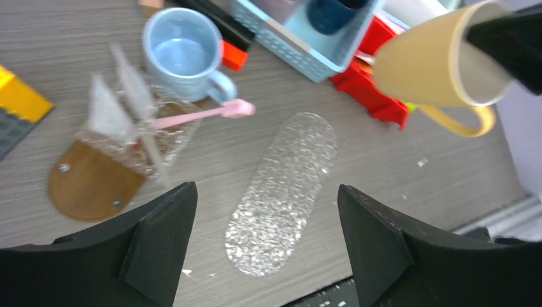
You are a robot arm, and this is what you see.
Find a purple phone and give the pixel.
not in frame
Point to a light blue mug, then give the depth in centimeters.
(183,51), 41 centimetres
